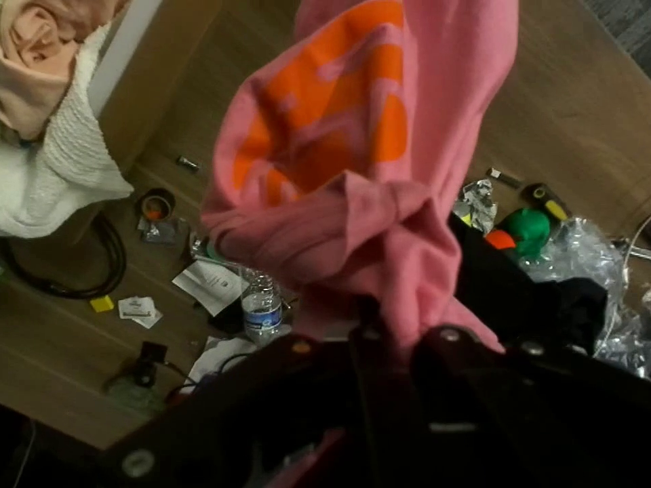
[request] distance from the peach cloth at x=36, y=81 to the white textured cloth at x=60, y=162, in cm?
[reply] 5.6 cm.
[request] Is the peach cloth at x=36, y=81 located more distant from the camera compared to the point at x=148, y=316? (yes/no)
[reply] No.
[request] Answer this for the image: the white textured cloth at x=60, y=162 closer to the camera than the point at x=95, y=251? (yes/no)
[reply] Yes.
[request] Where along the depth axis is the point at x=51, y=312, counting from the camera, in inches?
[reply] 35.5 in.
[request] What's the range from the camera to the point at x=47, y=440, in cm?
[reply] 215.4 cm.
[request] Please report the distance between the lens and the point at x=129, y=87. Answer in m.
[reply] 0.329 m.
